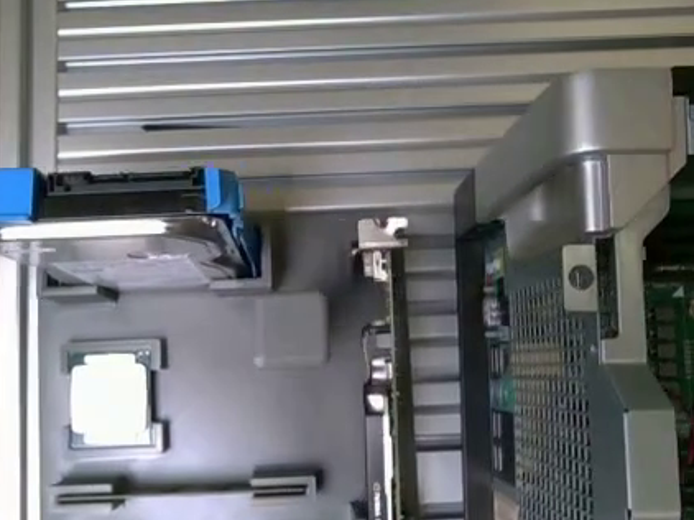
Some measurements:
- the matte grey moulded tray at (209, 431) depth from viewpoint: 361 mm
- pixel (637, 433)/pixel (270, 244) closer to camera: Pixel (637, 433)
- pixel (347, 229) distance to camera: 392 mm
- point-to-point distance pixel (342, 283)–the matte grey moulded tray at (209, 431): 115 mm
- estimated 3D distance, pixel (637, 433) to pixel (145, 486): 261 mm
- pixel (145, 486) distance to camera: 353 mm
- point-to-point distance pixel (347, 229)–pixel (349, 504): 159 mm
